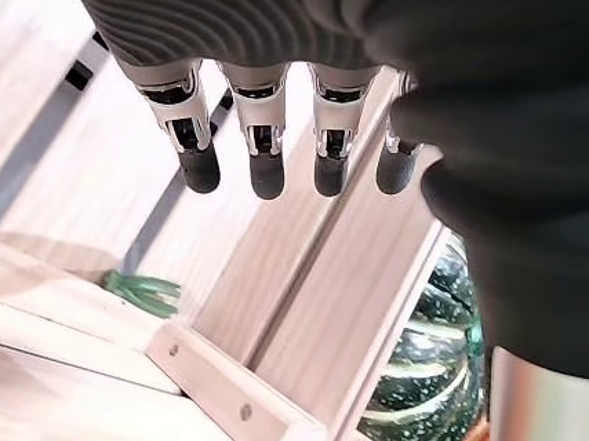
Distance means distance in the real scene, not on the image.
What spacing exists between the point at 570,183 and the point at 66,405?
0.150 meters

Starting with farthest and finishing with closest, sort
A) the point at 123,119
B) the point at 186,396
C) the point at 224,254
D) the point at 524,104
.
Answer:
1. the point at 224,254
2. the point at 123,119
3. the point at 186,396
4. the point at 524,104

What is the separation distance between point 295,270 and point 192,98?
0.152 m

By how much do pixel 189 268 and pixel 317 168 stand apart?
0.154 meters

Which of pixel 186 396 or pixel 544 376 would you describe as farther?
pixel 186 396

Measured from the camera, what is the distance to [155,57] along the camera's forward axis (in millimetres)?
97

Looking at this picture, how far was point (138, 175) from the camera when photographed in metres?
0.265

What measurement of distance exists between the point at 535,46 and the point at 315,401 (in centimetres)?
19.7

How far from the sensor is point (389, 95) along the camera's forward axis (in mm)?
294

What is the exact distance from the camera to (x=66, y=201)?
0.793ft

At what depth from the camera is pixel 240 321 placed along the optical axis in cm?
26.7

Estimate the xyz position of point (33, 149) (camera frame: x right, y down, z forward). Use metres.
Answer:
(-0.132, -0.035, 0.229)

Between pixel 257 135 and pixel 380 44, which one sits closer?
pixel 380 44

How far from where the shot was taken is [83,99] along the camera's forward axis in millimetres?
241

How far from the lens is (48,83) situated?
22.9cm

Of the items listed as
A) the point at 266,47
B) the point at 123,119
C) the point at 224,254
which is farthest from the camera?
the point at 224,254

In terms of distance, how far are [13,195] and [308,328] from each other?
16.7 centimetres

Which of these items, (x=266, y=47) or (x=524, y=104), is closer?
(x=524, y=104)

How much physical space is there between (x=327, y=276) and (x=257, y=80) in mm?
142

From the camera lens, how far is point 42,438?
11.4 cm

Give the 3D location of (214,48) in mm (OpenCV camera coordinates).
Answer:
(-15, -33, 90)

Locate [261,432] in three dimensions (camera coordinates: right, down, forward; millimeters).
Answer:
(-15, 95, 183)

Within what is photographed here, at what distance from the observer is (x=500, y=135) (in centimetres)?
4.9
